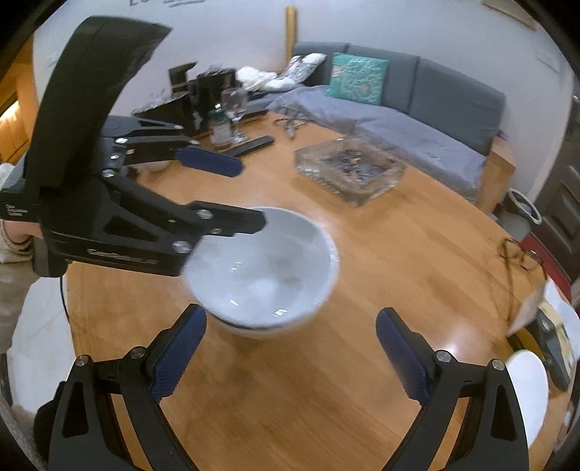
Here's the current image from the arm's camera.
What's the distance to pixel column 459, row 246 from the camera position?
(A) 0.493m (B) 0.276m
B
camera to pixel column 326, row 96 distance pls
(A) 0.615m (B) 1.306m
B
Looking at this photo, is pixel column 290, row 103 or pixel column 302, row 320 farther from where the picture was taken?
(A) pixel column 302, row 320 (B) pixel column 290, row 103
B
